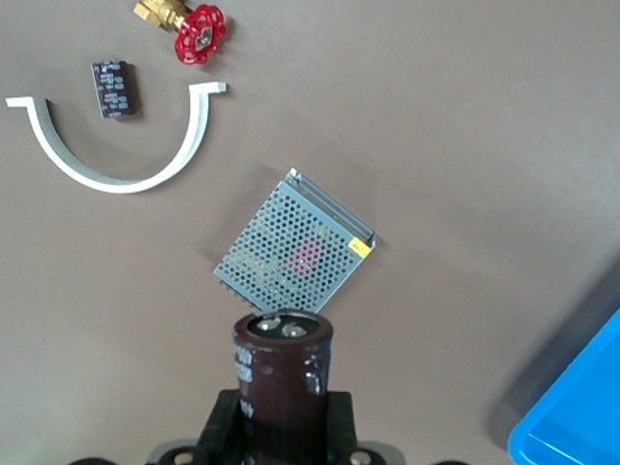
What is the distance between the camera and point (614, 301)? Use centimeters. 46.5 centimeters or so.
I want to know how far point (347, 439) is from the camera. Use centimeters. Depth: 12.9 centimeters.
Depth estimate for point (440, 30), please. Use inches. 16.5 inches, roughly.
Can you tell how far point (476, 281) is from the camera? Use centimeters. 47.5 centimeters.
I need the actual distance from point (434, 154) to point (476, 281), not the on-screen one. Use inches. About 5.0 inches.
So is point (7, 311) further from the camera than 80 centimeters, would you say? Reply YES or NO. NO.
